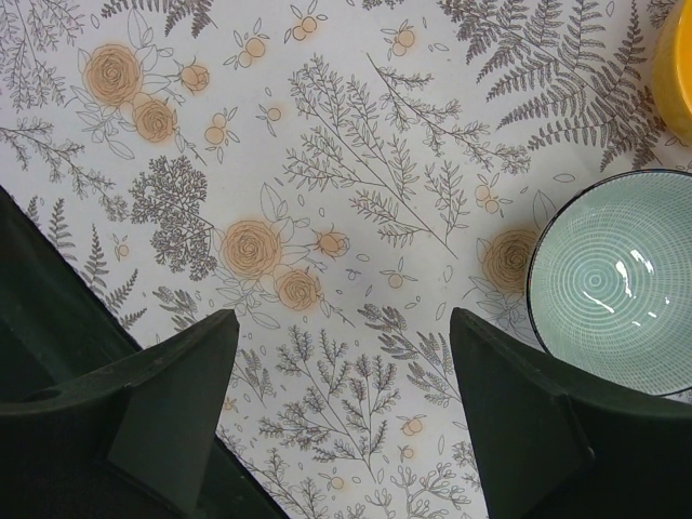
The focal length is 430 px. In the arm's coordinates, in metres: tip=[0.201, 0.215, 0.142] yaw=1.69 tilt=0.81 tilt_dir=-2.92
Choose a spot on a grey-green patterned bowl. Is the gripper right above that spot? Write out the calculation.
Grey-green patterned bowl: pixel (609, 294)
Where the gripper would land: (365, 280)
Offset right in the image ≈ 0.144 m
Offset up in the image ≈ -0.005 m
Image right, in the arm's axes = (cos(yaw), sin(yaw)) = (cos(1.69), sin(1.69)) = (-0.119, 0.993)
Image up, in the arm's axes = (-sin(yaw), cos(yaw)) = (-0.993, -0.119)
Move = offset right × image right + offset up × image up = 0.144 × (-0.119, 0.993) + (-0.005) × (-0.993, -0.119) = (-0.012, 0.144) m
Goal = tip + move = (0.201, 0.215) + (-0.012, 0.144) = (0.189, 0.359) m
Distance to move = √((-0.012)² + 0.144²) = 0.144 m
Lined up (within 0.02 m)? 0.144 ≥ 0.02, so no
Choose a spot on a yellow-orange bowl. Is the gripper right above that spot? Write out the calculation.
Yellow-orange bowl: pixel (671, 81)
Where the gripper would land: (365, 280)
Offset right in the image ≈ 0.146 m
Offset up in the image ≈ 0.101 m
Image right, in the arm's axes = (cos(yaw), sin(yaw)) = (cos(1.69), sin(1.69)) = (-0.119, 0.993)
Image up, in the arm's axes = (-sin(yaw), cos(yaw)) = (-0.993, -0.119)
Move = offset right × image right + offset up × image up = 0.146 × (-0.119, 0.993) + 0.101 × (-0.993, -0.119) = (-0.118, 0.133) m
Goal = tip + move = (0.201, 0.215) + (-0.118, 0.133) = (0.083, 0.348) m
Distance to move = √((-0.118)² + 0.133²) = 0.178 m
Lined up (within 0.02 m)? 0.178 ≥ 0.02, so no
